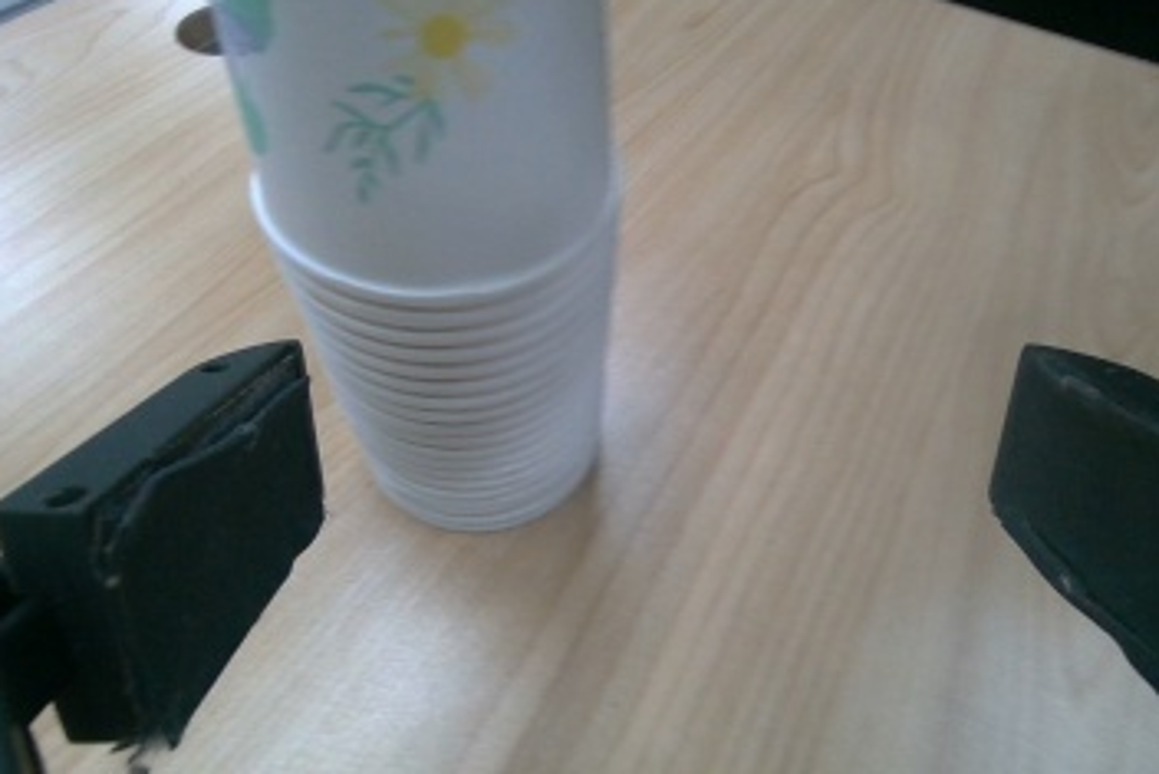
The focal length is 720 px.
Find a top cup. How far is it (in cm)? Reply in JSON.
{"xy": [419, 90], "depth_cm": 9.8}
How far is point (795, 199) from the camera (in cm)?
29.5
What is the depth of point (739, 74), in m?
0.348
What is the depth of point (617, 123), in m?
0.318
